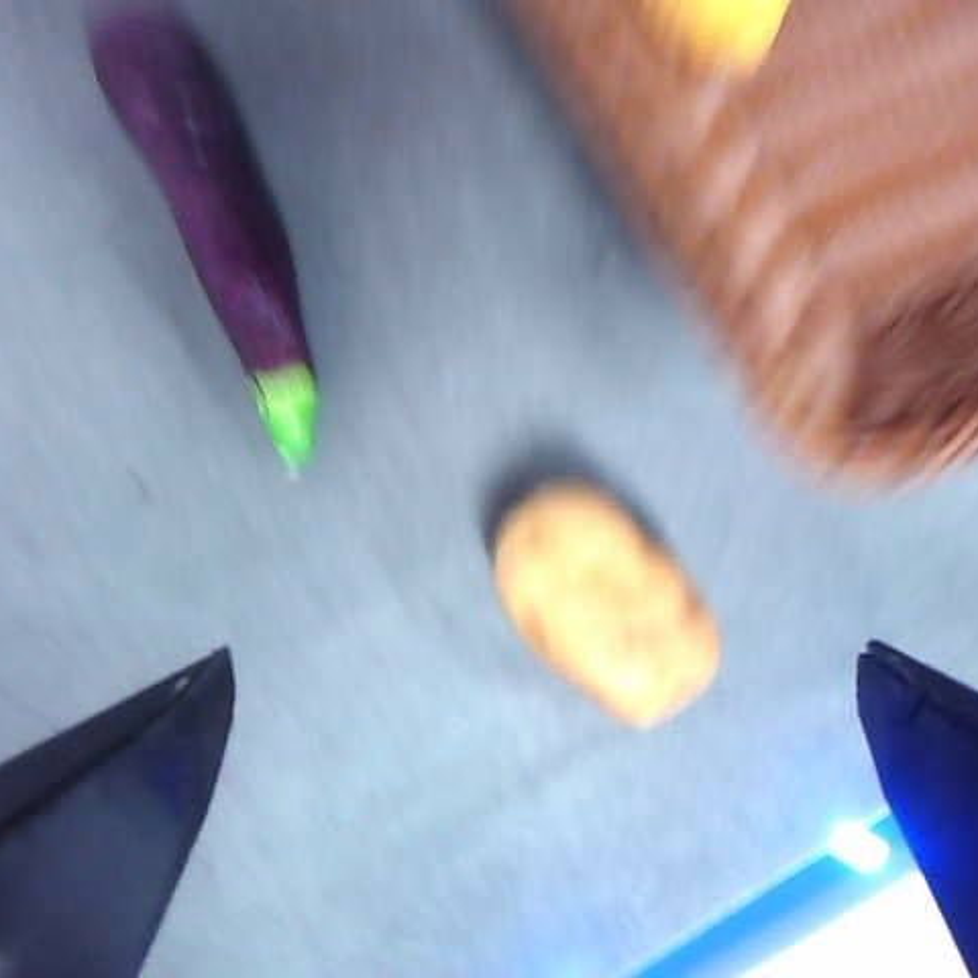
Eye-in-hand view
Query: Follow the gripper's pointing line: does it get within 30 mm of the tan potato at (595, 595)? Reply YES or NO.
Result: NO.
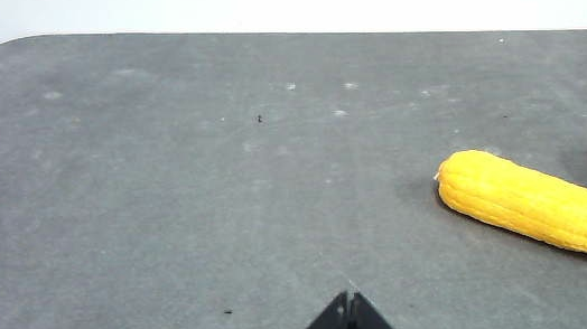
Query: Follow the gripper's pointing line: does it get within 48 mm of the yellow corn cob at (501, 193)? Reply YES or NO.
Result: NO.
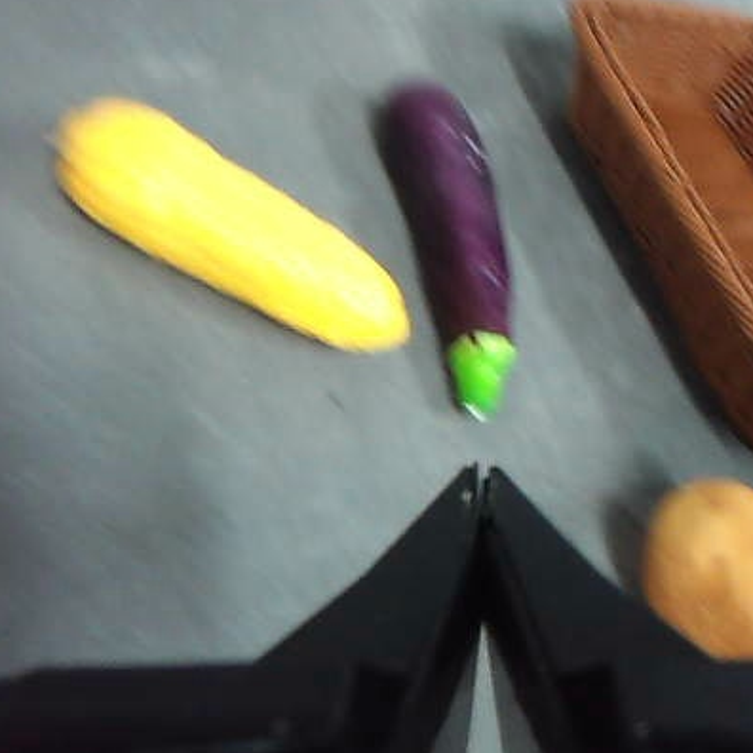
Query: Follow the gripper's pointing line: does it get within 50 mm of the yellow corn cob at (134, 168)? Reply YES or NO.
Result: NO.
